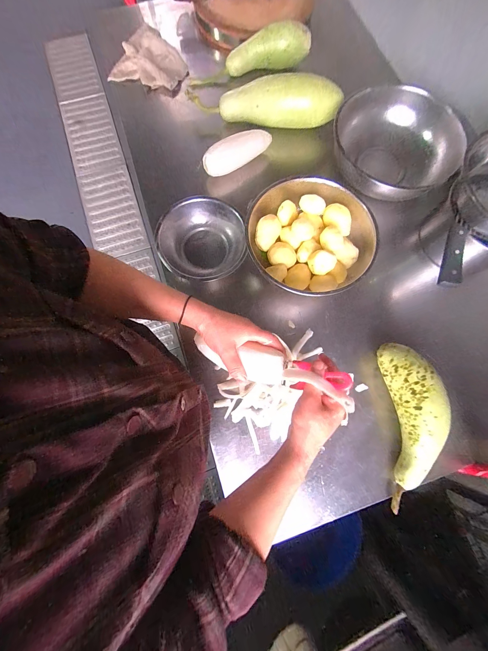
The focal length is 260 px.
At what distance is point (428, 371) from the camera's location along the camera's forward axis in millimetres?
448

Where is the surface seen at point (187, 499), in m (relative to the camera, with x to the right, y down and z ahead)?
(-0.051, 0.158, 0.240)

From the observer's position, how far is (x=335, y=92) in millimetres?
608

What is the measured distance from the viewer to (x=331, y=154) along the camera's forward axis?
2.226ft

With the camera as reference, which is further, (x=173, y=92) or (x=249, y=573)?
(x=173, y=92)

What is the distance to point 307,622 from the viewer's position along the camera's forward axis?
35.17 inches

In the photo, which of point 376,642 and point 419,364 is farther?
point 376,642

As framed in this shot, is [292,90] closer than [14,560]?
No

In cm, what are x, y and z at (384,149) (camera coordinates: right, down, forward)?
(36.3, -45.6, 68.2)

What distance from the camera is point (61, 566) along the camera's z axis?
14.6 cm

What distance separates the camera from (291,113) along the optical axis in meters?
0.640

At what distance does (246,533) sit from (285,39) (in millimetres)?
1081

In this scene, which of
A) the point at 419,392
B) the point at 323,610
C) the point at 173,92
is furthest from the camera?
the point at 323,610

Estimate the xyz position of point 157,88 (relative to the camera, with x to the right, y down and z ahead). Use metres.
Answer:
(-0.236, -0.646, 0.718)

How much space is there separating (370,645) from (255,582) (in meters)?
0.584

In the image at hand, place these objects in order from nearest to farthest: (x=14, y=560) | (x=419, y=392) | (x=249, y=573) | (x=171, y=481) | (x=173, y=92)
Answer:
(x=14, y=560) < (x=171, y=481) < (x=249, y=573) < (x=419, y=392) < (x=173, y=92)

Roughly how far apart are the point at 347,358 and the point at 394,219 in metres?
0.392

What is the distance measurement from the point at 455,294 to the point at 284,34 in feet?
2.659

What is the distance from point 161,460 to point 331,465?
1.218 feet

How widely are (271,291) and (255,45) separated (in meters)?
0.682

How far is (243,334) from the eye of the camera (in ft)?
1.250

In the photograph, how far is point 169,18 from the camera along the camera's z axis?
32.40 inches

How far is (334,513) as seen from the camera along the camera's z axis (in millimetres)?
460
